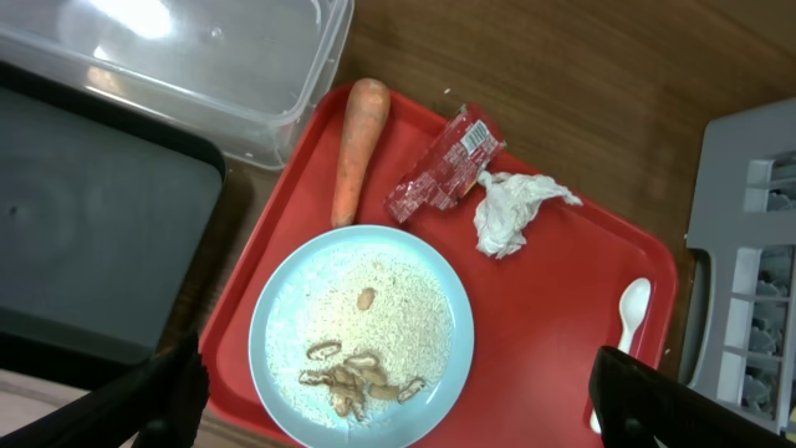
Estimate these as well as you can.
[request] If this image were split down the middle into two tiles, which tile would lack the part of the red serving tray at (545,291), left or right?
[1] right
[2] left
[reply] 2
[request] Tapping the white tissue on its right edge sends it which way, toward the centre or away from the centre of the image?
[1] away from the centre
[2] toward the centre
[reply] 2
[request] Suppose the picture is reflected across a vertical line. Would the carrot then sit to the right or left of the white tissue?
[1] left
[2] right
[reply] 2
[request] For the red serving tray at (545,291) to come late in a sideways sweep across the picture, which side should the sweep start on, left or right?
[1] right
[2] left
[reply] 2
